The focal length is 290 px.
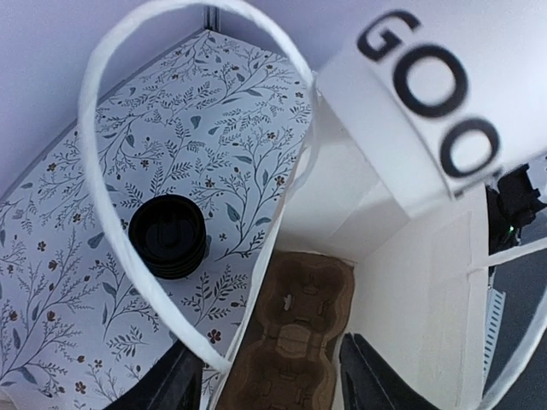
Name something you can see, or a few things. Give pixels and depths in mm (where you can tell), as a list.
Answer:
- brown cup carrier [299,333]: 288 mm
- white cord handle [93,172]

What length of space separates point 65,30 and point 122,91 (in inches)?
7.03

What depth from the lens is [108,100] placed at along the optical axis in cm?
48.9

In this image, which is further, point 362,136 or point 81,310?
point 81,310

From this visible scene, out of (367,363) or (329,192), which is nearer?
(367,363)

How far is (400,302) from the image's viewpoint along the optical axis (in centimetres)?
19.1

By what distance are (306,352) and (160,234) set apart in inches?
8.36

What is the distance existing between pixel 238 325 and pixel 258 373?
0.073 meters

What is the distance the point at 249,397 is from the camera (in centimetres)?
26.5

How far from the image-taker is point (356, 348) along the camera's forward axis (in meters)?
0.079

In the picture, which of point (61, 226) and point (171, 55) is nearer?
point (61, 226)

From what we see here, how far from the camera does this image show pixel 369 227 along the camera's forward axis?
0.793 feet

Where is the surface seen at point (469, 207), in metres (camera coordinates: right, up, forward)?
(0.117, -0.004, 0.144)

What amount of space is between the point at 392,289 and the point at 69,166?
19.53 inches

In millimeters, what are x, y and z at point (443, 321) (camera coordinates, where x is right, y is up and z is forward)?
(95, -67, 132)

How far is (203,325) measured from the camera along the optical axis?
1.086ft

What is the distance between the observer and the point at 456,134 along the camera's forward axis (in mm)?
61

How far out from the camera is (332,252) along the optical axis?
12.46 inches
